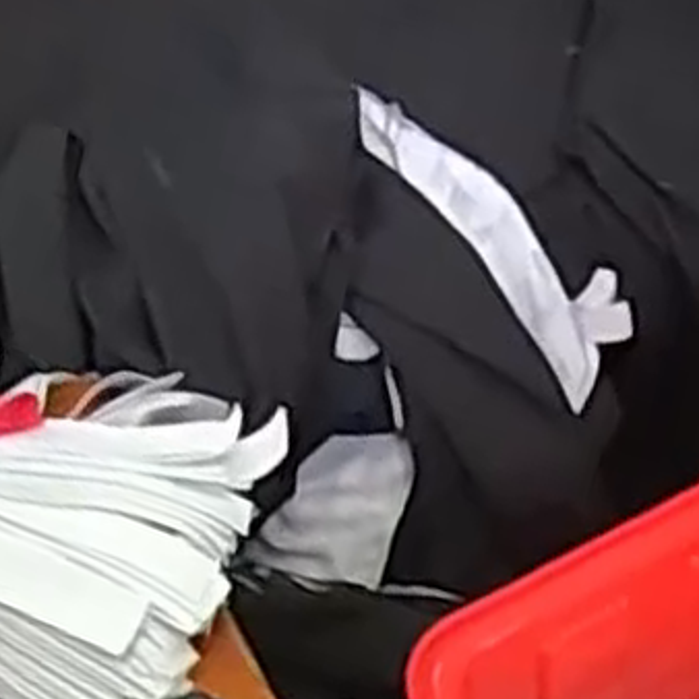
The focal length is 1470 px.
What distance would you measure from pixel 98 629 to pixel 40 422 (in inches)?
5.63

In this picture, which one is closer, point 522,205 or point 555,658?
point 555,658

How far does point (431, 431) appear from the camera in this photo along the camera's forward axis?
1.11m

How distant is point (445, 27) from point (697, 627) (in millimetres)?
537

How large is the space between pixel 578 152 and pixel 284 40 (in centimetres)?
27.0

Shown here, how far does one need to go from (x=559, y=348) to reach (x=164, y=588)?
1.531 ft

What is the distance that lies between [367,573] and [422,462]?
0.309 ft

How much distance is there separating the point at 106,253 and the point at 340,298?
0.17 metres

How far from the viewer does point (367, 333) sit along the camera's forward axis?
3.553 ft

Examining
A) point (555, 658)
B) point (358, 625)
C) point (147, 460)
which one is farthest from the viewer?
point (358, 625)

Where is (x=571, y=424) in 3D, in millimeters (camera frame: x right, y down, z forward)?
(174, 59, 1150)

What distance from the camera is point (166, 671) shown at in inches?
30.71

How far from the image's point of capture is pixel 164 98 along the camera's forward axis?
40.28 inches

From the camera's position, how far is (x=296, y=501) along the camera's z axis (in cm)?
111.6

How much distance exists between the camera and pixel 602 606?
3.100 feet

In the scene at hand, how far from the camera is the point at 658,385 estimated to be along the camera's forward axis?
1.26 metres

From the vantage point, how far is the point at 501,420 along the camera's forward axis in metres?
1.13

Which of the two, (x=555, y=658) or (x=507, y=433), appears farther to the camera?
(x=507, y=433)

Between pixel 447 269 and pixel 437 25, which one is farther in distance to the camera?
pixel 437 25

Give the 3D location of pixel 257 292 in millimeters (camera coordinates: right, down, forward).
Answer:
(-64, -40, 1014)

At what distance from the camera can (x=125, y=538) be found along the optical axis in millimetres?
814

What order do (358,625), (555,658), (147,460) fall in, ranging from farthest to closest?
1. (358,625)
2. (555,658)
3. (147,460)

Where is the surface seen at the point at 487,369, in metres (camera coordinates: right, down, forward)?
(0.105, 0.015, 1.124)
